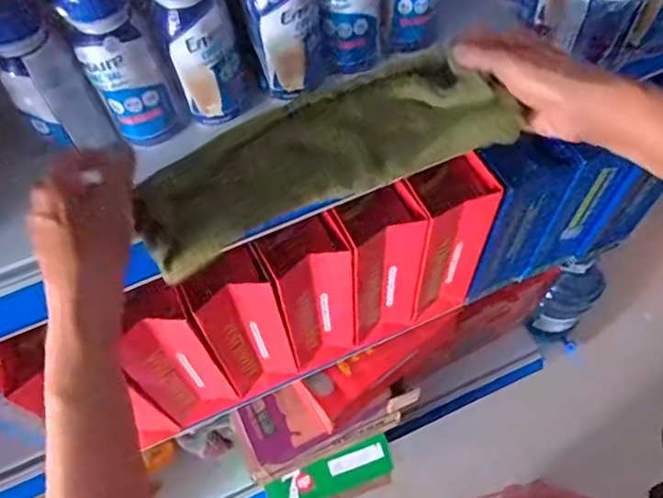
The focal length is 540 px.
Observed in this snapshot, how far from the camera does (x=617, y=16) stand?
403 mm

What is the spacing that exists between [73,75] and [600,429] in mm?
1407

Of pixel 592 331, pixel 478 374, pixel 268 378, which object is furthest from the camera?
pixel 592 331

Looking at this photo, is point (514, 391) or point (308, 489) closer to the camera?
point (308, 489)

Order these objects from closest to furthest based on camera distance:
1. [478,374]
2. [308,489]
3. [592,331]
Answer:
[308,489] < [478,374] < [592,331]

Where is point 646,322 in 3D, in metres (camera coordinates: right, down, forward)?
(0.721, 0.167, 1.235)

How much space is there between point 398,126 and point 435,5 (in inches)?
5.64

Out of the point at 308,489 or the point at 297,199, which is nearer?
the point at 297,199

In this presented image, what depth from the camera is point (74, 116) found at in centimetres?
40.4

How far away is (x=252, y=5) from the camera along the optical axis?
0.397 metres

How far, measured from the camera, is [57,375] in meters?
0.264

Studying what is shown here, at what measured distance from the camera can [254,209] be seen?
0.393 meters

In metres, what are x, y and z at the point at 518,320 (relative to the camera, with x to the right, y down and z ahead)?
(0.409, 0.156, 1.179)

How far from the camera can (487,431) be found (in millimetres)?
1425

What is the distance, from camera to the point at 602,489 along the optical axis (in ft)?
4.383

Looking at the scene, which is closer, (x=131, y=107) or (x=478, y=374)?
(x=131, y=107)

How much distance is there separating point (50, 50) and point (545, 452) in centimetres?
142.8

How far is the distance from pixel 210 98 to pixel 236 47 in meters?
0.045

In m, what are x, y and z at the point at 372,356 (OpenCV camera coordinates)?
(0.060, 0.158, 0.790)

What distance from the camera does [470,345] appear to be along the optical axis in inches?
45.13

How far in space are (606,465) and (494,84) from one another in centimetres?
129.6

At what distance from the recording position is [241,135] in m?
0.383

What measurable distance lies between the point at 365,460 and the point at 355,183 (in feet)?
2.393
